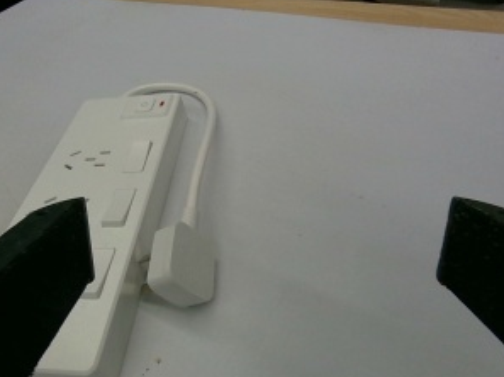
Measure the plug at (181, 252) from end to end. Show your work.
True span ≈ 4.2 cm
Endpoints: (181, 223), (181, 306)
Apparent span = 306 − 223 = 83 px
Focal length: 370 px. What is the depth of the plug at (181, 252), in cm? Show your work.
Depth = focal length × true span ÷ apparent span = 370 × 4.2 ÷ 83 = 18.7 cm
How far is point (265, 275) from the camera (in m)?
0.201
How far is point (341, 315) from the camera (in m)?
0.181
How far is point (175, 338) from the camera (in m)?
0.185
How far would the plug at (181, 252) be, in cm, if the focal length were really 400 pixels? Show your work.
Depth = focal length × true span ÷ apparent span = 400 × 4.2 ÷ 83 = 20.2 cm
